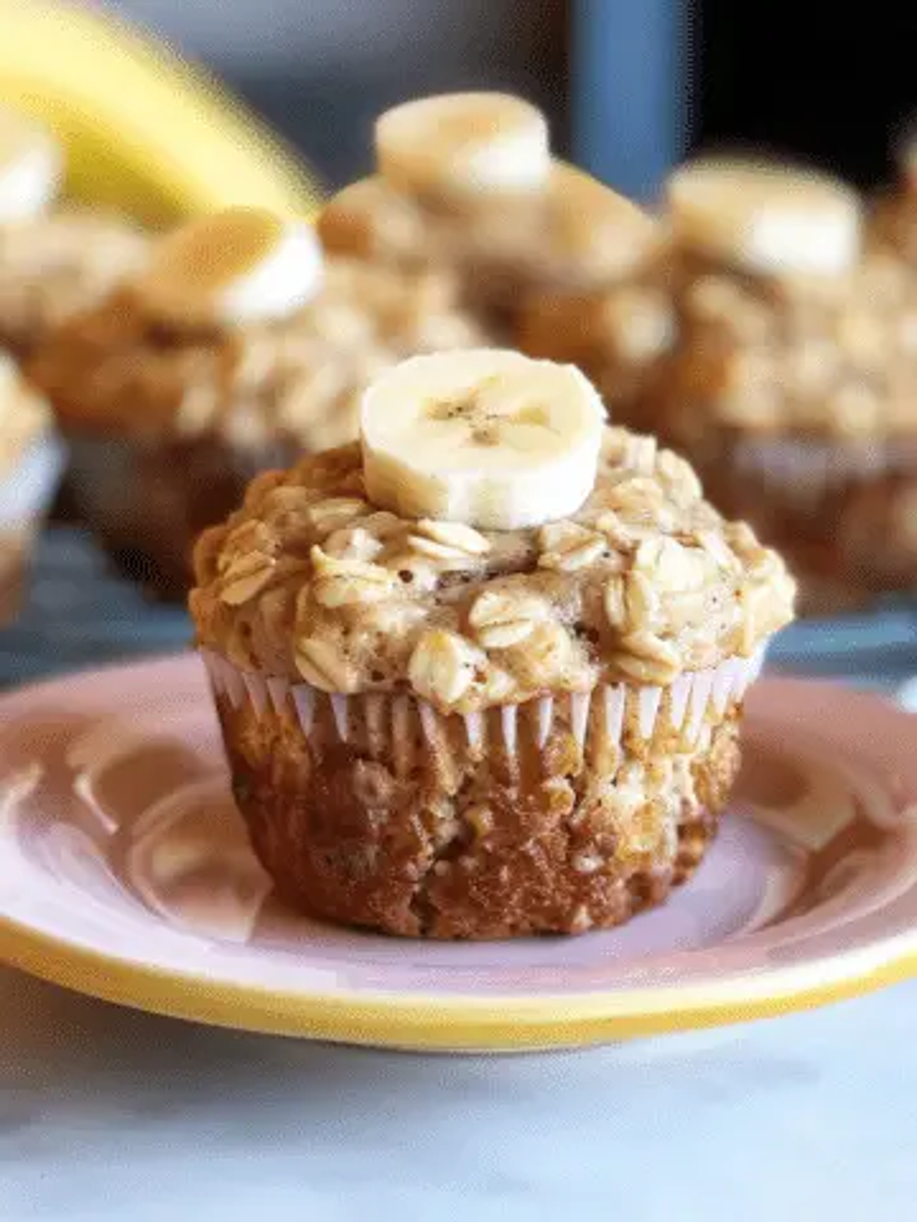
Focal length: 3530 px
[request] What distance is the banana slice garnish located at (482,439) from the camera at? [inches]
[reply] 17.3 in
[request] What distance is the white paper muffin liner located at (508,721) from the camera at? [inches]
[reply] 17.0 in
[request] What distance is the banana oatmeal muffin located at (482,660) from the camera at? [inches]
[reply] 16.6 in
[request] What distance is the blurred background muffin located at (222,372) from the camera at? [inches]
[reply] 23.3 in
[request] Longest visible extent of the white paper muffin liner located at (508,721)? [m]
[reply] 0.064 m
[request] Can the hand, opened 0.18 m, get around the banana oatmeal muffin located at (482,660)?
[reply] yes
